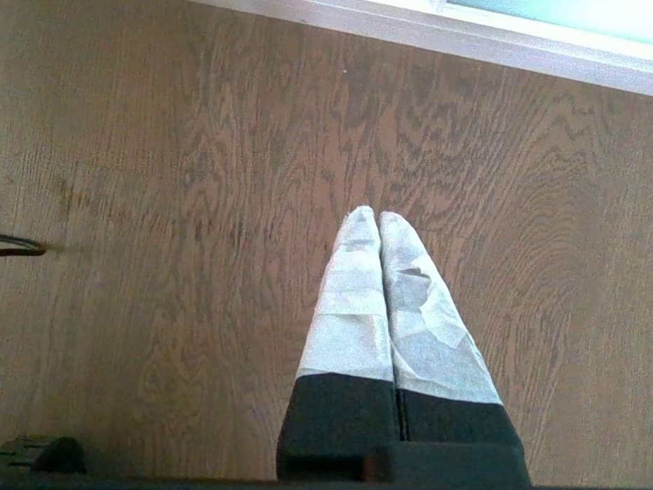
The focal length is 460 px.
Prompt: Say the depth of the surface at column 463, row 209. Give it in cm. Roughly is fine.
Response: 55 centimeters.

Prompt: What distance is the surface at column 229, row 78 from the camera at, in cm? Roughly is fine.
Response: 54 centimeters.

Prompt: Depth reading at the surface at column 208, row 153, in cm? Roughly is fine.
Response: 55 centimeters.

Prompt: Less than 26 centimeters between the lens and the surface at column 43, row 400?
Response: No.

